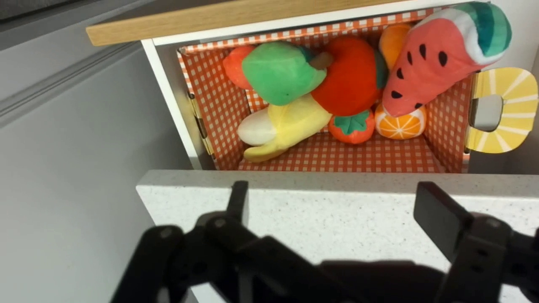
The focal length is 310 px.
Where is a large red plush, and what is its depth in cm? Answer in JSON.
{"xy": [347, 75], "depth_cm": 29.1}
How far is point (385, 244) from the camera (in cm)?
29.9
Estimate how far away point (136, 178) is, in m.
0.45
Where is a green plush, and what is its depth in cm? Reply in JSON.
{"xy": [278, 73], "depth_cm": 29.2}
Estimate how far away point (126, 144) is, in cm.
43.5
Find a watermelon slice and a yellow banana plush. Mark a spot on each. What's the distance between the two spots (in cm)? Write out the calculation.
Watermelon slice: at (433, 63), depth ≈ 21.2 cm
Yellow banana plush: at (299, 120), depth ≈ 35.8 cm
Difference across the image ≈ 8.3 cm
Depth difference = 35.8 - 21.2 = 14.6 cm
Distance = √(difference across the image² + depth difference²) = √(8.3² + 14.6²) = 16.8 cm
